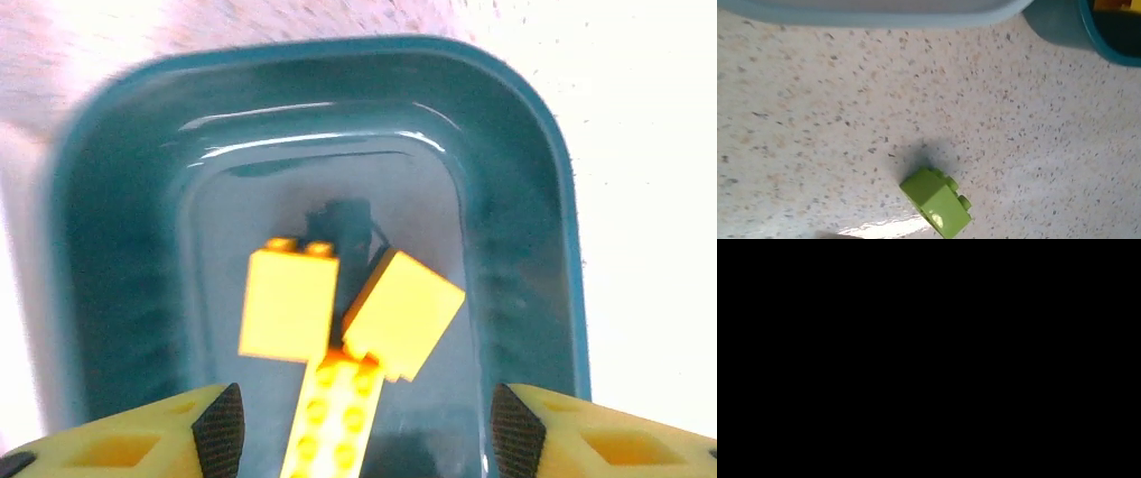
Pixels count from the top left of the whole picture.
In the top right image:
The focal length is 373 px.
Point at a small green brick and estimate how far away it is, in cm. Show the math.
Location: (937, 204)
Edges: (916, 172), (963, 227)
Span in the image = √((963 - 916)² + (227 - 172)²) = 72 px
Physical span ≈ 4.2 cm
Distance = focal length · physical span / span in the image = 373 · 4.2 / 72 = 21.8 cm
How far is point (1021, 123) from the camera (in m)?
0.258
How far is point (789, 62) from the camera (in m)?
0.180
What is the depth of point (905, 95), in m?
0.212
